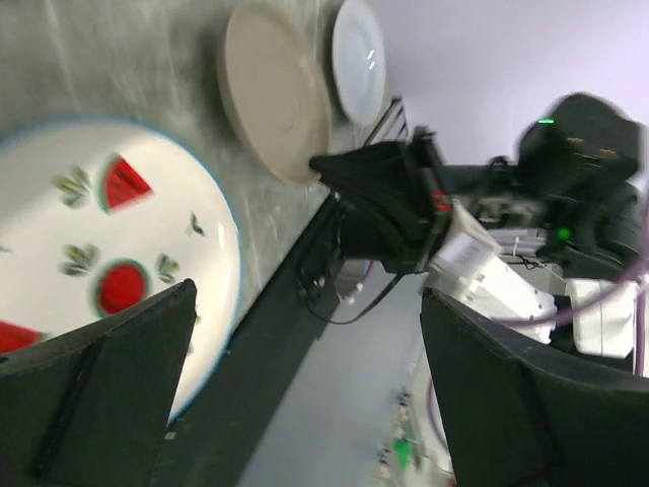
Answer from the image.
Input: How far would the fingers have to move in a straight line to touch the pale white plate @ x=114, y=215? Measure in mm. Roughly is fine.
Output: 161 mm
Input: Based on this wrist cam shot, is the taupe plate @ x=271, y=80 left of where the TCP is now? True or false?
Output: true
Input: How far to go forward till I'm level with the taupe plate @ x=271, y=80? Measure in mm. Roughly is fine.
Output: 225 mm
